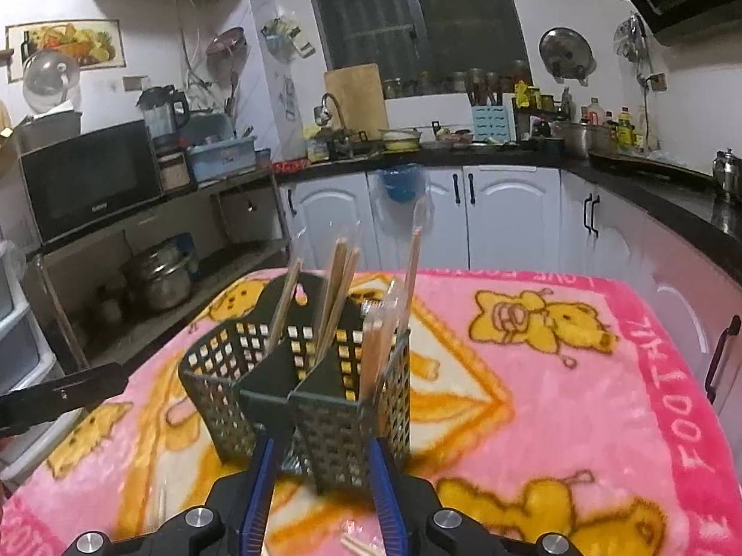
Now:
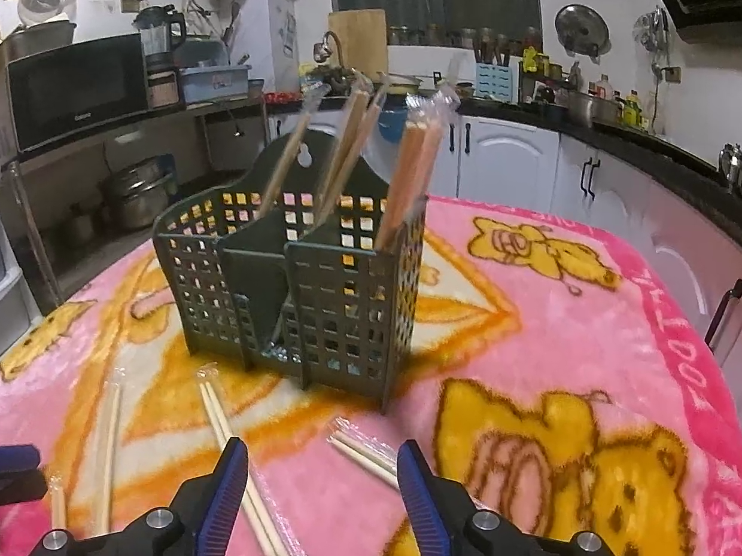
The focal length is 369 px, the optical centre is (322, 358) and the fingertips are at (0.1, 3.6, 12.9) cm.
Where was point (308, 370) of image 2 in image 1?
[320, 481]
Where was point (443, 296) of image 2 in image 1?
[442, 392]
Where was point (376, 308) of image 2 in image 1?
[367, 439]
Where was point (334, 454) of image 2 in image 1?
[343, 552]
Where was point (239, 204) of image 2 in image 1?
[251, 334]
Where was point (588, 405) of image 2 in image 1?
[568, 489]
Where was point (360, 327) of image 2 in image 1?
[357, 452]
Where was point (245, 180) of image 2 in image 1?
[253, 312]
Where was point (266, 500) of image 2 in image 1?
out of view
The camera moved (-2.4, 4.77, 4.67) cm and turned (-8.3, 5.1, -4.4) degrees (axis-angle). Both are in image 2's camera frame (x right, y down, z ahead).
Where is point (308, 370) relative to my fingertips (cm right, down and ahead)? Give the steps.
Same point in image 1: (320, 481)
Lens distortion: too large to triangulate
Depth ≈ 25.2 cm
Right of the camera = (x - centre x) * depth / focal length = (308 - 322) * 25.2 / 369 = -1.0 cm
Down from the camera = (y - centre y) * depth / focal length = (370 - 358) * 25.2 / 369 = 0.8 cm
From the fingertips = (right, down, depth) - fingertips = (-1.0, 0.8, 25.2) - (0.1, 3.6, 12.9) = (-1.1, -2.8, 12.3) cm
Would closing now pinch that exact spot? no
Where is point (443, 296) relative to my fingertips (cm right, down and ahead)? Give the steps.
Same point in image 1: (442, 392)
Lens distortion: too large to triangulate
Depth ≈ 33.4 cm
Right of the camera ≈ 11.6 cm
Down from the camera ≈ -5.9 cm
From the fingertips = (right, down, depth) - fingertips = (11.6, -5.9, 33.4) - (0.1, 3.6, 12.9) = (11.5, -9.5, 20.5) cm
Would closing now pinch that exact spot? no
